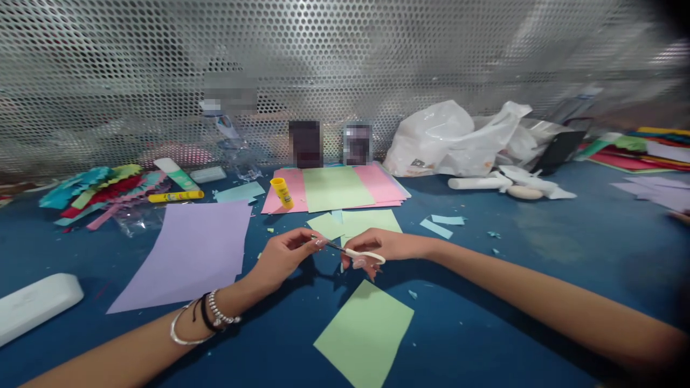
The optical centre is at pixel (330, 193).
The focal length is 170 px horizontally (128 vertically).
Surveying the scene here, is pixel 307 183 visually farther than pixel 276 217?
Yes

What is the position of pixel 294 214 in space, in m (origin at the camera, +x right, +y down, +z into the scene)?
(-0.075, 0.059, 0.356)

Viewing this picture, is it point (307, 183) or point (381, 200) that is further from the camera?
point (307, 183)

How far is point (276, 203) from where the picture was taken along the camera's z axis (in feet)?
1.266

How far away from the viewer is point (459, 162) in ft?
1.349

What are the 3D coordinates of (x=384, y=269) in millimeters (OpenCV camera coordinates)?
(78, 146, 243)

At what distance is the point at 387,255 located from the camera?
8.37 inches

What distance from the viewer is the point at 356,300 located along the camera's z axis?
0.222 meters

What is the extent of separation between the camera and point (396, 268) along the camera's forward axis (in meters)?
0.244

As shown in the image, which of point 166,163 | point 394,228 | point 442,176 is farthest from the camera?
point 442,176

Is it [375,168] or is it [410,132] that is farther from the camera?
[375,168]

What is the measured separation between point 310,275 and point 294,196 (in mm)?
225

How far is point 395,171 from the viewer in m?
0.465

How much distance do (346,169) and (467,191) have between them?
0.316 meters

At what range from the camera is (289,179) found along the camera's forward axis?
0.463 meters

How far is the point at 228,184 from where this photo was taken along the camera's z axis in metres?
0.454

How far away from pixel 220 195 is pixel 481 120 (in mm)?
764

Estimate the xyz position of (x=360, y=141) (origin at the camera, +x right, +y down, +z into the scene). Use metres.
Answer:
(0.091, -0.210, 0.515)

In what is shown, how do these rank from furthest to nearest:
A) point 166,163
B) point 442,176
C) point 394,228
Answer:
point 442,176
point 166,163
point 394,228

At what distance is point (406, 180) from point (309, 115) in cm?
75.1

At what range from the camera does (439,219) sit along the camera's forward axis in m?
0.339

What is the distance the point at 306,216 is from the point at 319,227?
1.71 inches

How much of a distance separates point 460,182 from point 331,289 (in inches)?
16.20
